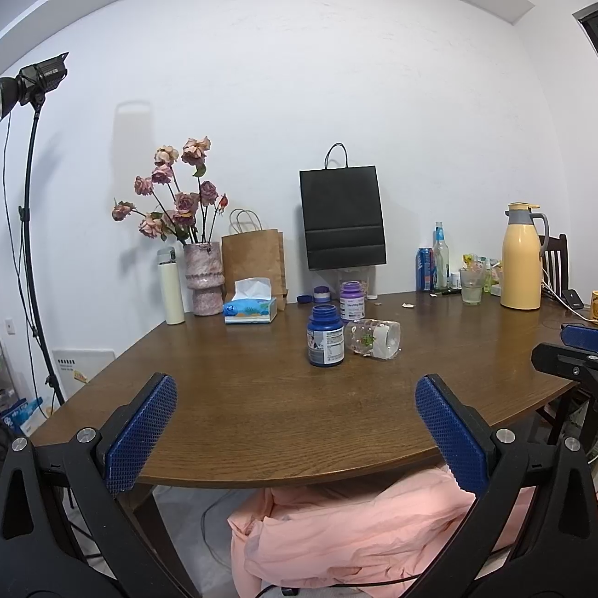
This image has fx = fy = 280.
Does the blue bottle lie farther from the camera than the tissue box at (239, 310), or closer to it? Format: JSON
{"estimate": "closer"}

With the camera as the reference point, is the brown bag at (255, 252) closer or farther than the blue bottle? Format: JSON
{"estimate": "farther"}

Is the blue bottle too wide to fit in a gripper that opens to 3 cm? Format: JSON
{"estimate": true}

